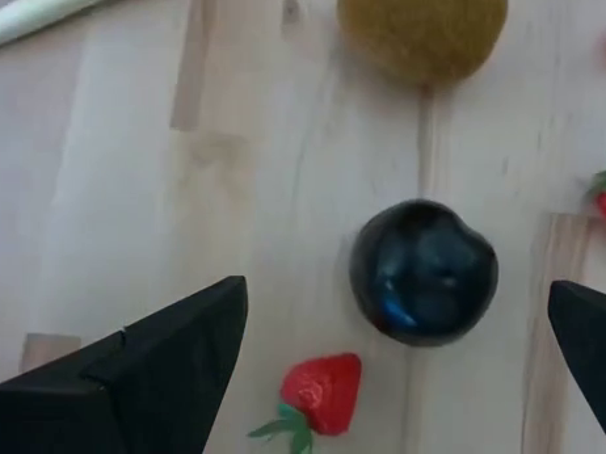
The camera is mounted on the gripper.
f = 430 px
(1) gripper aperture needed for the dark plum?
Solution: ~5.4 centimeters
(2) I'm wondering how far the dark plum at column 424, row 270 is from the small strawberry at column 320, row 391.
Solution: ~6.2 centimeters
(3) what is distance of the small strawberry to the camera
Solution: ~16.1 centimeters
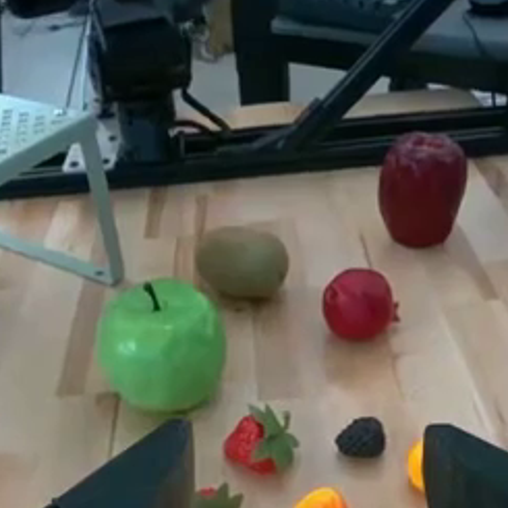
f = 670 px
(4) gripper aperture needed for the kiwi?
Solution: ~6.7 centimeters
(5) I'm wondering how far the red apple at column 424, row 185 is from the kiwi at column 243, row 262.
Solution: ~14.7 centimeters
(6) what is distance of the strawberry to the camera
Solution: ~36.3 centimeters
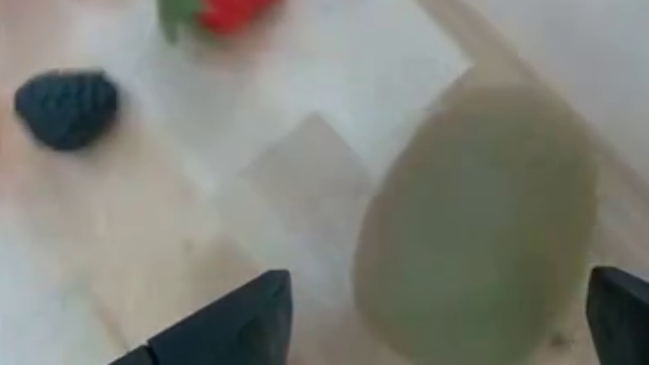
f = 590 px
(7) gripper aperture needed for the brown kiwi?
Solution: ~6.3 centimeters
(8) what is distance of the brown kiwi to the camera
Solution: ~15.6 centimeters
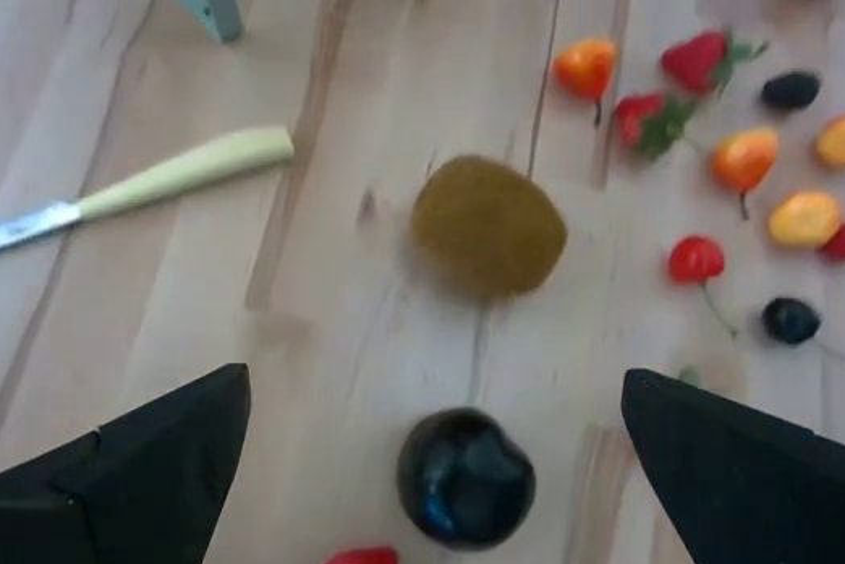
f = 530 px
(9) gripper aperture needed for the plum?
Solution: ~5.7 centimeters
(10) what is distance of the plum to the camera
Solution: ~20.2 centimeters
